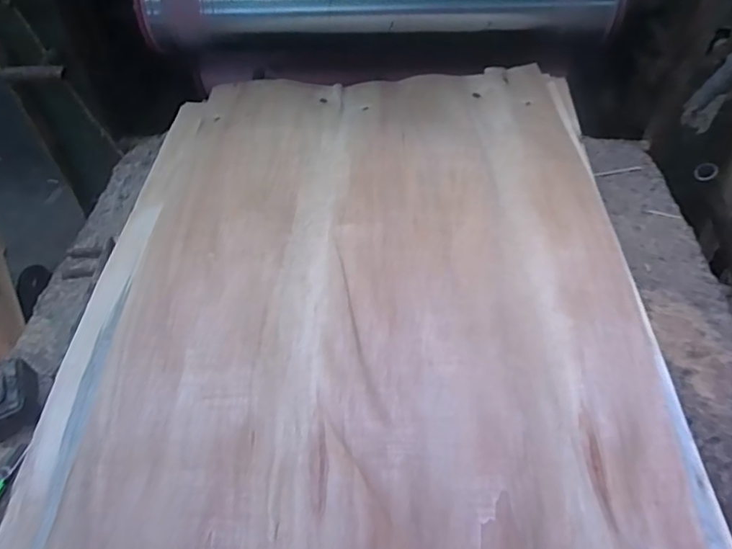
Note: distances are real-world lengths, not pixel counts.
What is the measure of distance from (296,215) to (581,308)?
0.48 m

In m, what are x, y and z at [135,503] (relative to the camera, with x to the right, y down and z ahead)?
(-0.284, 0.281, 0.610)

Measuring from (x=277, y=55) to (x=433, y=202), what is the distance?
0.81m

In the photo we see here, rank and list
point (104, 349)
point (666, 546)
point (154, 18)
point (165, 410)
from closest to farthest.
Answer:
1. point (666, 546)
2. point (165, 410)
3. point (104, 349)
4. point (154, 18)

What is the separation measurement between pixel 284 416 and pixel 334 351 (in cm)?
11.0

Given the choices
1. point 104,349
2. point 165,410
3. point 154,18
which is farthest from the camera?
point 154,18

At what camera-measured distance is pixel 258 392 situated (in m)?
0.68

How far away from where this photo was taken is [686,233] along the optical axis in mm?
1001

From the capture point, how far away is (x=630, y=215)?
1.04 metres

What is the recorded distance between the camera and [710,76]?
3.377ft

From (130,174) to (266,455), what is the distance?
32.32 inches

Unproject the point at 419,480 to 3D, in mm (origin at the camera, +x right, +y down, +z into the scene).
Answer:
(62, 242, 598)

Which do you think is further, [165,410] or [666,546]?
[165,410]

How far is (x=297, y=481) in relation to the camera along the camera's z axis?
615mm

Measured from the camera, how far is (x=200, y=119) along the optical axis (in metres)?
1.11

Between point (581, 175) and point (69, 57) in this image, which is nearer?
point (581, 175)

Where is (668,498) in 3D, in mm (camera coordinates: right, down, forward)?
(350, 260, 604)

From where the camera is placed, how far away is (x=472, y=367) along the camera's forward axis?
68.1cm

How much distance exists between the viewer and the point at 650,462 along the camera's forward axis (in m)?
0.62

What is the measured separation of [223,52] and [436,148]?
2.394 ft

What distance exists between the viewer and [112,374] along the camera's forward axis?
71.2 cm

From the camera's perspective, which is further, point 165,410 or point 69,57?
point 69,57

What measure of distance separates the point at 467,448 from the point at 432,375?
10.1 centimetres
